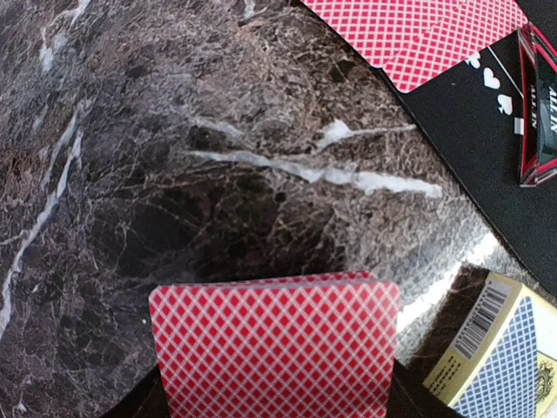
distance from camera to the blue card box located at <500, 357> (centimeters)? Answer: Roughly 7.2 centimetres
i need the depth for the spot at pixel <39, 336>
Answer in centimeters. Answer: Roughly 10.1 centimetres
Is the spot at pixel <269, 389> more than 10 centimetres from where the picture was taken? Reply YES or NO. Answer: NO
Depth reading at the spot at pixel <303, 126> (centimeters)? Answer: Roughly 9.1 centimetres
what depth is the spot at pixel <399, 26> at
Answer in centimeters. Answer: Roughly 8.4 centimetres
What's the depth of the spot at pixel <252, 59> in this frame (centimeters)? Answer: Roughly 9.1 centimetres
